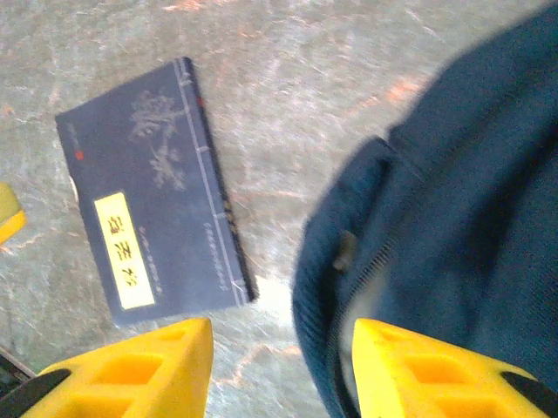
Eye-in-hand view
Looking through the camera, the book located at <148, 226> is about 10.5 inches away.
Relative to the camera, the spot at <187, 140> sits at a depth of 9.7 inches.
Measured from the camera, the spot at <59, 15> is 11.8 inches away.
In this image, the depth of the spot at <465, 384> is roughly 2.4 inches.
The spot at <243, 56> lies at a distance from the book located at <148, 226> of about 5.8 inches.
